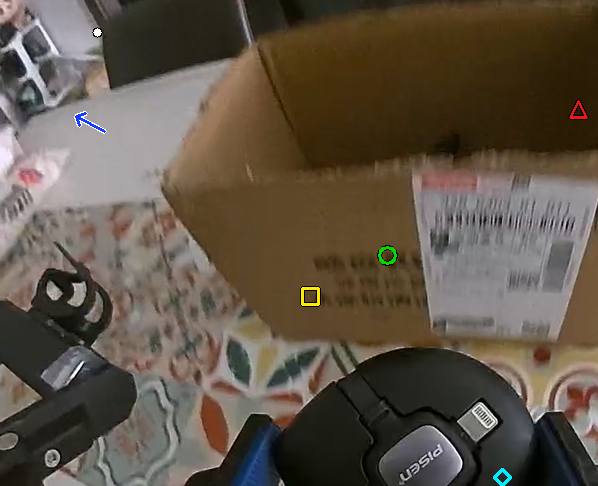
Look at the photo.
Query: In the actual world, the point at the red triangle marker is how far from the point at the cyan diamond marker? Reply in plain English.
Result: A string stretched from the point at the red triangle marker to the point at the cyan diamond marker would measure 11.0 in.
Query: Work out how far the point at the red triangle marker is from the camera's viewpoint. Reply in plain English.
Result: The distance from the camera to the point at the red triangle marker is 11.4 in.
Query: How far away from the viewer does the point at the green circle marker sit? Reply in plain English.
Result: The point at the green circle marker has a depth from the camera of 9.4 in.
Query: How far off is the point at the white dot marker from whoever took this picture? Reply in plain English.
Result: The range from the camera to the point at the white dot marker is 73.9 in.
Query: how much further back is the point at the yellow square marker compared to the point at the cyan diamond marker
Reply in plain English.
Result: Relative to the point at the cyan diamond marker, the point at the yellow square marker is further back by 7.8 in.
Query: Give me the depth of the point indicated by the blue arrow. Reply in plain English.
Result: The z-distance from the camera to the point indicated by the blue arrow is 34.4 in.
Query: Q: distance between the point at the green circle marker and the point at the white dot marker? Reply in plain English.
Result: As the crow flies, the point at the green circle marker to the point at the white dot marker is 81.8 in.
